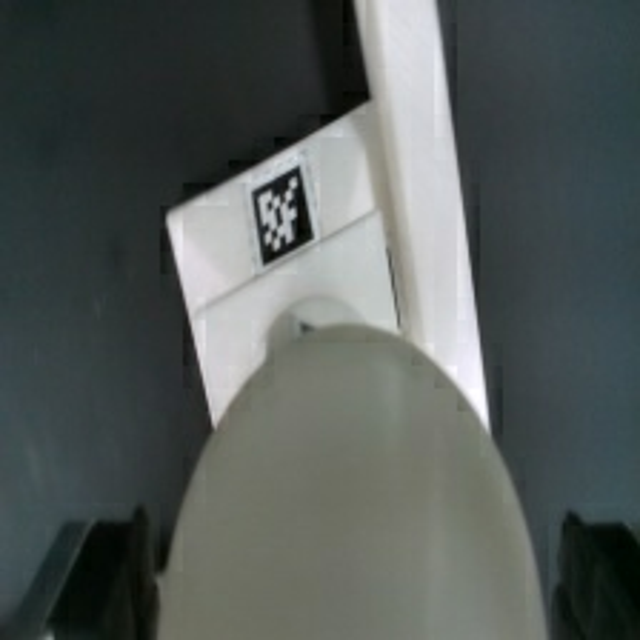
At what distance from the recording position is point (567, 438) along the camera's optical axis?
217 millimetres

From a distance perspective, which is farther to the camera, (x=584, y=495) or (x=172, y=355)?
(x=584, y=495)

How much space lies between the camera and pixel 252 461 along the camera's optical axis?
2.72 inches

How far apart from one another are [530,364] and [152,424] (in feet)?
0.559

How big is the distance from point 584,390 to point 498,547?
17.5 centimetres

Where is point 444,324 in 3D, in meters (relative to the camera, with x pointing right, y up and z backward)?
(0.045, -0.002, -0.171)

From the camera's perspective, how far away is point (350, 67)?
0.185 m

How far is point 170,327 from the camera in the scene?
0.190m

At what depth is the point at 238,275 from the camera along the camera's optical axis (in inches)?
6.74

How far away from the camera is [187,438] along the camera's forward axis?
19.7 cm

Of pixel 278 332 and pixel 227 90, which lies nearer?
pixel 278 332

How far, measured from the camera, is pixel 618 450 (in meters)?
0.221

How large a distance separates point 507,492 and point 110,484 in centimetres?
17.5

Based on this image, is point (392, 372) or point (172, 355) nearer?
point (392, 372)

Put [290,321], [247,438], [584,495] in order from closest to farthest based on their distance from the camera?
1. [247,438]
2. [290,321]
3. [584,495]

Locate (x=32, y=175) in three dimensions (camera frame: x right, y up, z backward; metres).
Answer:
(-0.114, 0.031, -0.177)

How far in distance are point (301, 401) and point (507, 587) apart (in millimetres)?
35

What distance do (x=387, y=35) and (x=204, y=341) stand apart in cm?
8.5

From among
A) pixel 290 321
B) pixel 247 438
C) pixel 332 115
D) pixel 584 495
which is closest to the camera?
pixel 247 438

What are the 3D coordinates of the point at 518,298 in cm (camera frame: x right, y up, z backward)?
(8.8, 0.4, -20.6)

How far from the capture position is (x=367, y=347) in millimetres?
73

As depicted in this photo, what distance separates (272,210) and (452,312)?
0.072 metres

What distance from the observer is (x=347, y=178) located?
174mm
